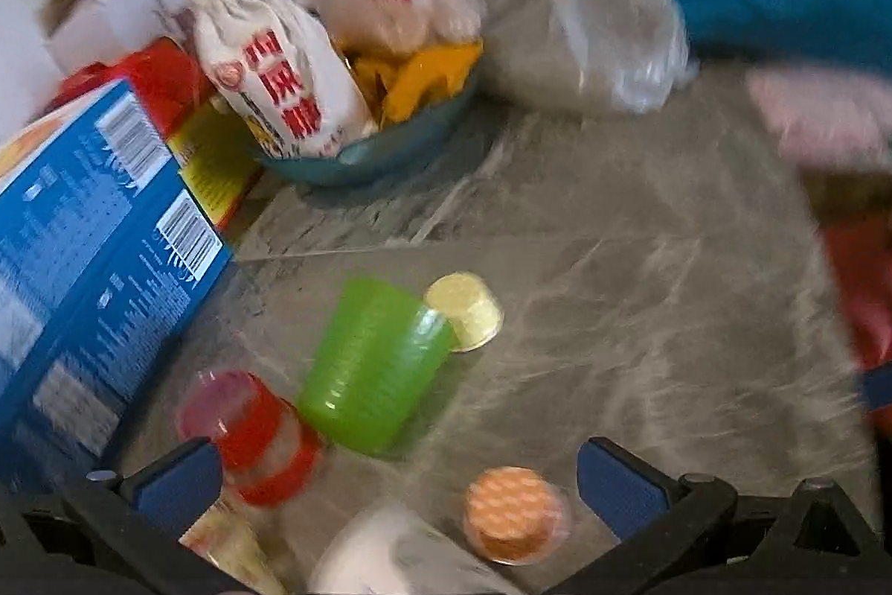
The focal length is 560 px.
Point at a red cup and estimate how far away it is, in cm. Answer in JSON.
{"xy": [267, 447], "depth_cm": 30.4}
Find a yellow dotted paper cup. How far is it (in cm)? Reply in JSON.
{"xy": [461, 296], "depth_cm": 34.8}
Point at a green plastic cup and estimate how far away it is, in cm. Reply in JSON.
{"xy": [382, 350], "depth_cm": 30.4}
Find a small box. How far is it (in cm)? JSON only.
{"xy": [7, 343], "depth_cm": 31.0}
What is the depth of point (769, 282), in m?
0.302
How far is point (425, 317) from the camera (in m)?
0.312
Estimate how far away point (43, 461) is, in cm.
33.7
